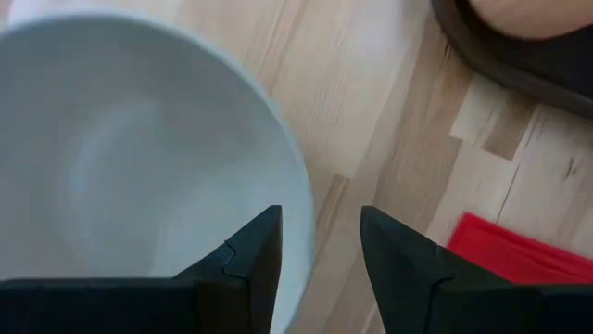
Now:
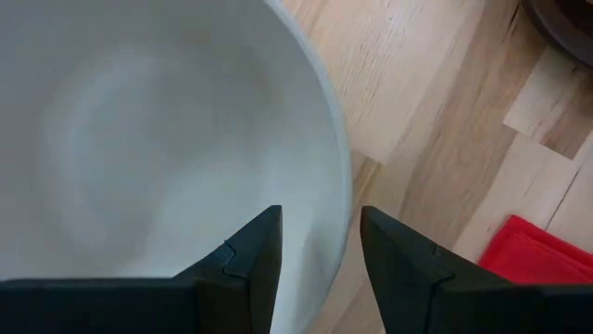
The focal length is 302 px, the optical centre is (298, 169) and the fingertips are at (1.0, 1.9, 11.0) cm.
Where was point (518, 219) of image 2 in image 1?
[472, 216]
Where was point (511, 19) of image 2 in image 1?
[445, 52]
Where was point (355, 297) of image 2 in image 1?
[341, 293]
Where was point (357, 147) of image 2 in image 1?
[326, 167]
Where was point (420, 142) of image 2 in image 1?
[381, 157]
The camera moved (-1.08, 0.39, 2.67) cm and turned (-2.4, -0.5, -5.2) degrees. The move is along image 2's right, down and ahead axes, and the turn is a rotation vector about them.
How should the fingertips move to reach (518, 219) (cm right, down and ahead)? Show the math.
Same point in image 1: (472, 216)
Lens distortion: small
Without the rotation = (472, 216) rotated by (2.4, 0.5, 5.2) degrees = (470, 219)
Parallax in x = 470 - 518 = -48 px
Pixels from centre = 470 - 298 = 172 px
Depth = (focal length × move right - pixels from centre × move ahead) / parallax = (302 × (-1.08) - 172 × 2.67) / (-48) = (-326.16 - 459.24) / (-48) = -785.4 / (-48) = 16.4 cm
Right of the camera ≈ 12.1 cm
Down from the camera ≈ 2.7 cm
From the fingertips = (right, down, depth) - fingertips = (12.1, 2.7, 16.4) - (1.0, 1.9, 11.0) = (11.1, 0.8, 5.4) cm
Would closing now pinch that exact spot? no
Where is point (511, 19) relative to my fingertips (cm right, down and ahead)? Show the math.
Same point in image 1: (445, 52)
Lens distortion: small
Without the rotation = (445, 52) rotated by (2.4, 0.5, 5.2) degrees = (462, 51)
Parallax in x = 462 - 511 = -49 px
Pixels from centre = 462 - 298 = 164 px
Depth = (focal length × move right - pixels from centre × move ahead) / parallax = (302 × (-1.08) - 164 × 2.67) / (-49) = (-326.16 - 437.88) / (-49) = -764.04 / (-49) = 15.6 cm
Right of the camera ≈ 11.2 cm
Down from the camera ≈ -7.9 cm
From the fingertips = (right, down, depth) - fingertips = (11.2, -7.9, 15.6) - (1.0, 1.9, 11.0) = (10.2, -9.8, 4.6) cm
Would closing now pinch that exact spot? no
